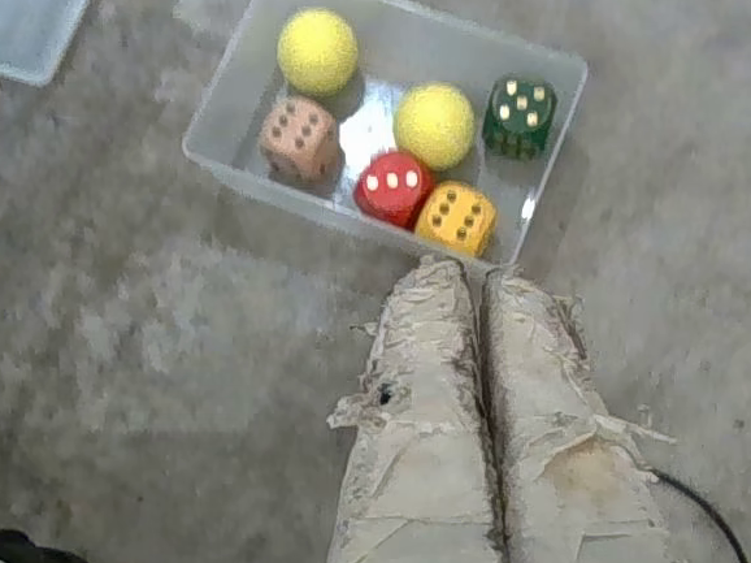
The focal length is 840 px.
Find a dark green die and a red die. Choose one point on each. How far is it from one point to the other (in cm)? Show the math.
Dark green die: at (522, 98), depth: about 63.1 cm
Red die: at (395, 182), depth: about 62.1 cm
Difference across the image: about 11.7 cm
Depth difference = 63.1 - 62.1 = 1.0 cm
Total distance = sqrt(difference across the image^2 + depth difference^2) = sqrt(11.7^2 + 1.0^2) = 11.7 cm
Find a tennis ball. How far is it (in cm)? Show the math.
Position in the image: (315, 43)
Edges: (318, 8), (318, 95)
Size in pixels = 95 - 8 = 87 px
Physical size: about 6.6 cm
Depth = focal length * physical size / size in pixels = 840 * 6.6 / 87 = 63.7 cm
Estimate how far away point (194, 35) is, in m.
0.714
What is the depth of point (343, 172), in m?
0.675
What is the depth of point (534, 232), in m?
0.663
